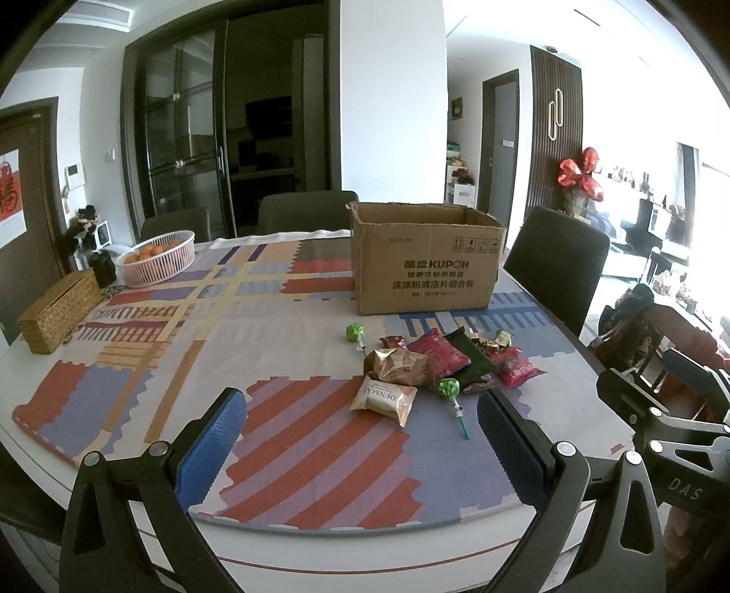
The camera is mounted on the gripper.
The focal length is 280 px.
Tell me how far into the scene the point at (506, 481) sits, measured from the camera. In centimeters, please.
around 20.4 cm
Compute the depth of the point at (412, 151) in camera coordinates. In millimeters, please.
around 1382 mm
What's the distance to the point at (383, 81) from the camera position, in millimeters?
around 1153 mm
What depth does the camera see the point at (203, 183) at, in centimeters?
around 151.2 cm
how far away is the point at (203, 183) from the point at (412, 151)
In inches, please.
around 53.0 in
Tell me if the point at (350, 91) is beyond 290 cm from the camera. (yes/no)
no
